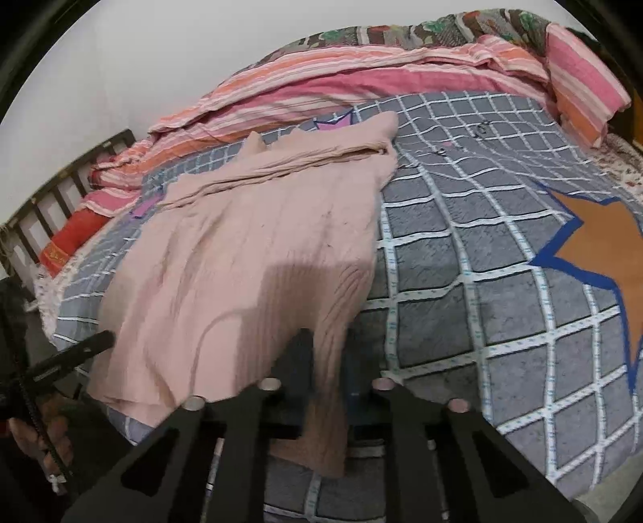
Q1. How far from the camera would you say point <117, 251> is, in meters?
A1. 0.290

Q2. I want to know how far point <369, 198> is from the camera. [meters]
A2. 0.170

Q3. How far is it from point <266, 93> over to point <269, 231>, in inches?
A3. 18.0

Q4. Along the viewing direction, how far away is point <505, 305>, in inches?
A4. 3.7

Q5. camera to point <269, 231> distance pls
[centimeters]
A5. 17.4

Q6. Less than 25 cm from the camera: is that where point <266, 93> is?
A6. no

